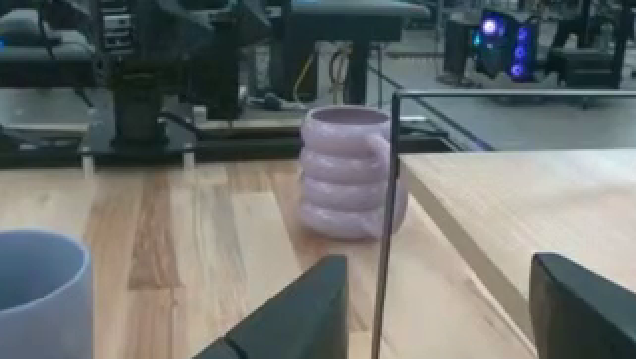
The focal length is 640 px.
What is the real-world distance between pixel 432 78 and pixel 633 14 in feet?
5.102

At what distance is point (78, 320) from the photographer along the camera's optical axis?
0.314 metres

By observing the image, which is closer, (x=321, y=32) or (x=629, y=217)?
(x=629, y=217)

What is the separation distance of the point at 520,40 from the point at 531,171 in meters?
4.701

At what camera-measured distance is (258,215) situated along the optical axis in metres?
0.628

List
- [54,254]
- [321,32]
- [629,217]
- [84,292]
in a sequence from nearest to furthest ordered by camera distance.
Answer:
1. [629,217]
2. [84,292]
3. [54,254]
4. [321,32]

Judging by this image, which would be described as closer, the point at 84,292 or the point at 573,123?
the point at 84,292

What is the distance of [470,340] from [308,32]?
31.93 inches

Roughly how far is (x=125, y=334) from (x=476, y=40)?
16.182 feet

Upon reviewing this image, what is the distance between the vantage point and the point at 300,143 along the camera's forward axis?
79.9 centimetres

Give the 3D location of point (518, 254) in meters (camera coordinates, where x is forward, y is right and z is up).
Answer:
(0.229, 0.073, -0.027)

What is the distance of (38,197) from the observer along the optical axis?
657mm

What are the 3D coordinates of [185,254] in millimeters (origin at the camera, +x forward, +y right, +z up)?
(547, -108, -62)

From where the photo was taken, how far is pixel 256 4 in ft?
1.941

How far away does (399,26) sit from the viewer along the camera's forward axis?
119.5 centimetres

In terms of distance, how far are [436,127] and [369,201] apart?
352 mm

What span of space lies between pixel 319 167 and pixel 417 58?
5.048 metres

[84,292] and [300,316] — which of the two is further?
[84,292]

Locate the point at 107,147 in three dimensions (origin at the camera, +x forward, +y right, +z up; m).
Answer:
(0.743, -0.232, 0.036)

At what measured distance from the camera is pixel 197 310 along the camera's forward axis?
0.468m

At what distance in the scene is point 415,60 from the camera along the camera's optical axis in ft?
17.725

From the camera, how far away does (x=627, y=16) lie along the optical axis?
4449 mm

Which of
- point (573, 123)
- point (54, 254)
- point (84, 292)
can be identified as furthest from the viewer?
point (573, 123)
